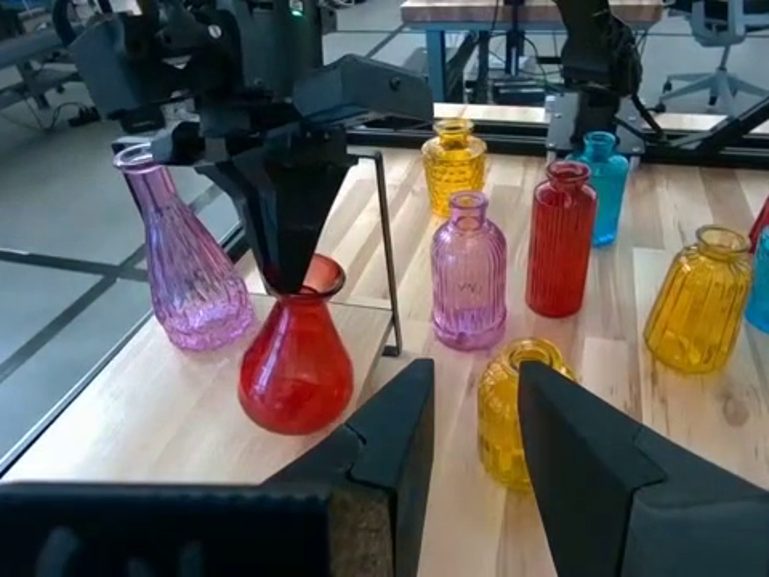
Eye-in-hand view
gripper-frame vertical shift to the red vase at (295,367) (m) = 0.084 down
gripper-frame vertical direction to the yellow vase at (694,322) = down
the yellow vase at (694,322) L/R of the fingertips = right
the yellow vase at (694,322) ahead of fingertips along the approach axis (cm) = 25.6
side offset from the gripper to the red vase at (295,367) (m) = 0.089 to the left
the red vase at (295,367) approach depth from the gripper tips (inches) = 6.4
